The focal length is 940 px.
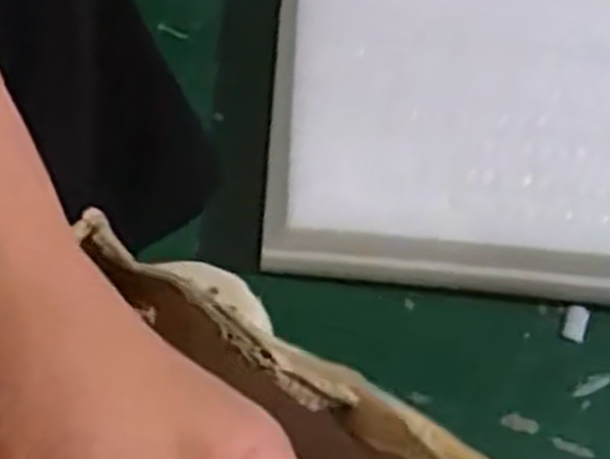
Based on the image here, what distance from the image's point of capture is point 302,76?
85.5cm

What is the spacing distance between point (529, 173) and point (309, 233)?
18.7 cm

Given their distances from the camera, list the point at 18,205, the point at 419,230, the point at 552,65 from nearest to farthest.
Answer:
1. the point at 18,205
2. the point at 419,230
3. the point at 552,65

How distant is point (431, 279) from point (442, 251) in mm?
34

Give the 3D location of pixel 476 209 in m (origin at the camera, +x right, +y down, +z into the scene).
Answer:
(0.133, -0.014, 0.777)

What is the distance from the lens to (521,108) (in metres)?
0.84

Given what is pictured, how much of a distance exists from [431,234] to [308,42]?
0.744 ft

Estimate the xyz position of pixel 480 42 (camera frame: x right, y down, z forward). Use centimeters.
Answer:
(14.9, -16.0, 87.2)

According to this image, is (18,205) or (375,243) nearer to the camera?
(18,205)

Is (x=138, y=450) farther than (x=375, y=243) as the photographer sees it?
No

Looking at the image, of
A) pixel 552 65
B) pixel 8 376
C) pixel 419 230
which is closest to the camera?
pixel 8 376

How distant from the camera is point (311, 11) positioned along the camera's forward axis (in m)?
0.89

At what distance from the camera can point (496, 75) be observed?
0.86 metres

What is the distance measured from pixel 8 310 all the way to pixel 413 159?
62.4 centimetres

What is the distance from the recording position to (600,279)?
788 millimetres

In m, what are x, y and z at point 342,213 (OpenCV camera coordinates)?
(0.028, -0.012, 0.768)

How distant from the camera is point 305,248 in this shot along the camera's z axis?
77.1cm

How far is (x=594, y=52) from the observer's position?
86.3 cm

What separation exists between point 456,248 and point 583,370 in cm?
14.7

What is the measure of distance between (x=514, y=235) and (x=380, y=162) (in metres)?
0.12

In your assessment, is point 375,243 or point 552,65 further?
point 552,65

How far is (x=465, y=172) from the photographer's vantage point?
79.8cm

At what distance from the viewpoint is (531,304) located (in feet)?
2.66
